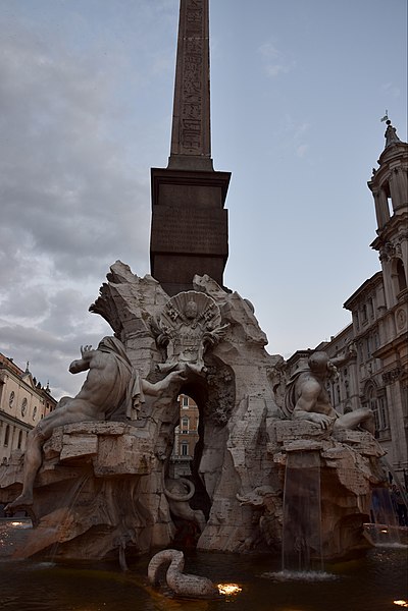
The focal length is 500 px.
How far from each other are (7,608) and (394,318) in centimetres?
2614

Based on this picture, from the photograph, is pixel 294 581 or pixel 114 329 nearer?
pixel 294 581

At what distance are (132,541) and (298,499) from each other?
5.93ft

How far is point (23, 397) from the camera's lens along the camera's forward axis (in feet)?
111

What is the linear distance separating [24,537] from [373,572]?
13.2 ft

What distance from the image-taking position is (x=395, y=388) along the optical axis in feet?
84.2

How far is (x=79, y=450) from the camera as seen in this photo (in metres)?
5.02

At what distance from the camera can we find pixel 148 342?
23.0ft

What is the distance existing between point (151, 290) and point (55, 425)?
8.92 ft

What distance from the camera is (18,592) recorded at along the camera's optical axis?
12.1 ft

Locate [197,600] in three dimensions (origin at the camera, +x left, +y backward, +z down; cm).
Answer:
(5, -351, 208)

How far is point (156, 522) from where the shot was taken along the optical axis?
6090 mm

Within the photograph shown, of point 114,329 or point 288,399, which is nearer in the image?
point 288,399

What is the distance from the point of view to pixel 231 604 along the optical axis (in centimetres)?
341

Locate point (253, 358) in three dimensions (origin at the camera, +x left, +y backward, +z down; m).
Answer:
(-0.70, -7.11, 0.76)

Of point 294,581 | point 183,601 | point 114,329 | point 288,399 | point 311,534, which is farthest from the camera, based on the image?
point 114,329

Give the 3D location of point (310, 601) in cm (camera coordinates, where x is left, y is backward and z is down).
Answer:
(-74, -348, 206)

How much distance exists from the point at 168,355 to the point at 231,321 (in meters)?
1.02

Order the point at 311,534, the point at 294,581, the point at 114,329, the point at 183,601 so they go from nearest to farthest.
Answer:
the point at 183,601, the point at 294,581, the point at 311,534, the point at 114,329

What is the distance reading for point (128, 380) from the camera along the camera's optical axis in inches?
234

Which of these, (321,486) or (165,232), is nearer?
(321,486)

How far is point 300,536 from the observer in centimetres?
504

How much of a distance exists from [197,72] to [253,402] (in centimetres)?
728
